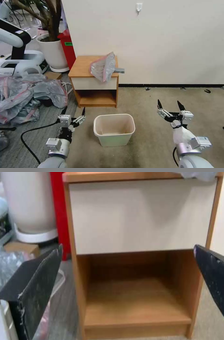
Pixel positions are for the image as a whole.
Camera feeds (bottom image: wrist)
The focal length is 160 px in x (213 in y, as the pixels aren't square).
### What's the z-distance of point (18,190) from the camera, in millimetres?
910

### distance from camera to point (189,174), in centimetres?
30.9

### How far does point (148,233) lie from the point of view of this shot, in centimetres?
42.0

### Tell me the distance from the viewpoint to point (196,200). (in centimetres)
38.7

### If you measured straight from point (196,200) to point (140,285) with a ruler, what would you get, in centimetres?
37.5

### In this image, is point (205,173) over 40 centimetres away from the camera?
No.

